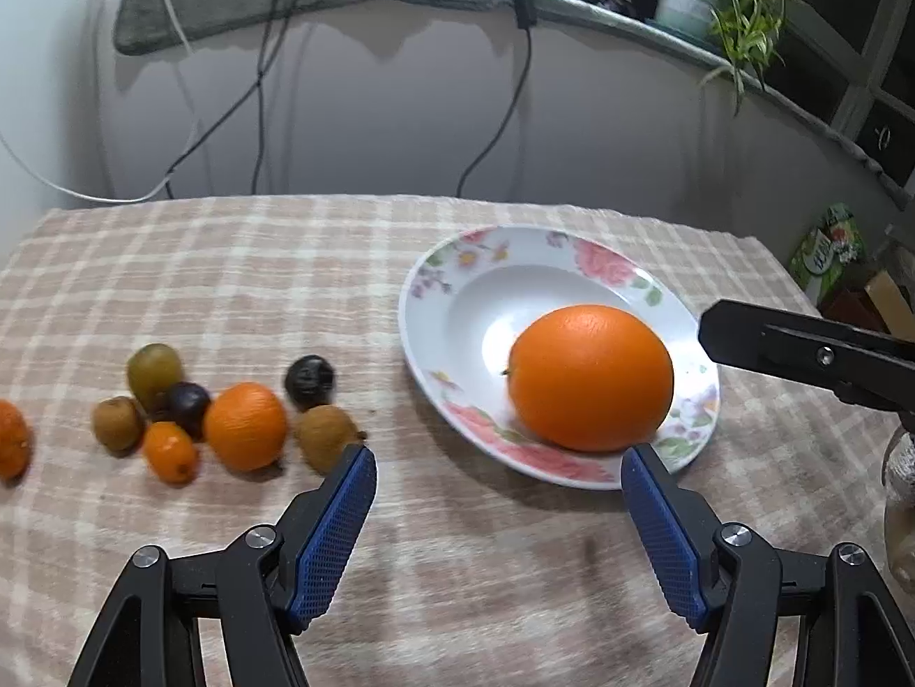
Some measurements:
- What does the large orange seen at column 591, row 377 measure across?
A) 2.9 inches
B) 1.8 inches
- A
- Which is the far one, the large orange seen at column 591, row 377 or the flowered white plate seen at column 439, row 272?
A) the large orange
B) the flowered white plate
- B
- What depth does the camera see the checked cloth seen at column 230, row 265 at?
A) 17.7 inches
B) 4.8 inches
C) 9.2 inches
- C
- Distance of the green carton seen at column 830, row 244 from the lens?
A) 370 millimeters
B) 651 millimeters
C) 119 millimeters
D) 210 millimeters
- B
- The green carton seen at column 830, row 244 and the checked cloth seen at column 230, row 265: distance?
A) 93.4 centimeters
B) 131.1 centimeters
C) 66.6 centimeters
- A
